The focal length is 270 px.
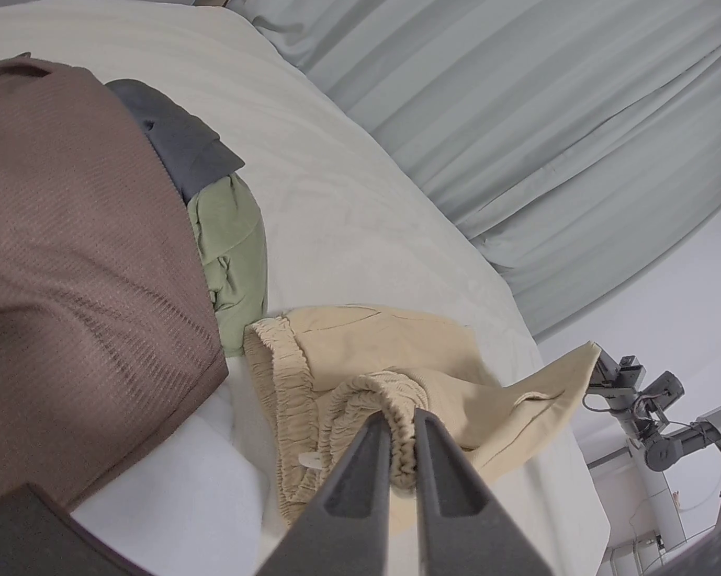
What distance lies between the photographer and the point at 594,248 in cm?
131.7

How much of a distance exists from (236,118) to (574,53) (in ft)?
4.21

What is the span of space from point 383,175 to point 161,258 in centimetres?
74.6

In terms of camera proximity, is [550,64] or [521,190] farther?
[521,190]

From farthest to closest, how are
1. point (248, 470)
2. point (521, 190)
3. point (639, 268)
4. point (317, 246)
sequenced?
point (639, 268), point (521, 190), point (317, 246), point (248, 470)

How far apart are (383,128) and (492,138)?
1.540ft

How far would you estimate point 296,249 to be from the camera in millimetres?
300

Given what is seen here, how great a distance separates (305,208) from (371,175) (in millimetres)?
379

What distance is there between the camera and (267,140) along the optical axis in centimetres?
37.0

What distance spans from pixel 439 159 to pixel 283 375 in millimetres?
1158

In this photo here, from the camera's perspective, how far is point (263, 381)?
0.18 meters

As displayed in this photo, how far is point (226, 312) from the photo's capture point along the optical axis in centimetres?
17.2

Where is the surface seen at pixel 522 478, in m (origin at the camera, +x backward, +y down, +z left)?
(-0.360, 0.335, -0.267)

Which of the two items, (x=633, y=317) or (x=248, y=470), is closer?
(x=248, y=470)

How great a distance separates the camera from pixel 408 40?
73.8 centimetres

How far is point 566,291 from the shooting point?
61.86 inches

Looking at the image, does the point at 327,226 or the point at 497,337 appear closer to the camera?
the point at 327,226

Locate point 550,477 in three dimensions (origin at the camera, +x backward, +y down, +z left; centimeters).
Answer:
(-42.8, 42.2, -39.2)

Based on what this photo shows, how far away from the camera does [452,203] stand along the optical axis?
1247mm

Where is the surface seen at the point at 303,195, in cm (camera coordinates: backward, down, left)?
(-36.7, -12.8, 8.2)

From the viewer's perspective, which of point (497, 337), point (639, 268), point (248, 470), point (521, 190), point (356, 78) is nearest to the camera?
point (248, 470)

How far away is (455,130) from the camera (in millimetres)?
973

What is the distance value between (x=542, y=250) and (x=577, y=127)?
71.3 centimetres
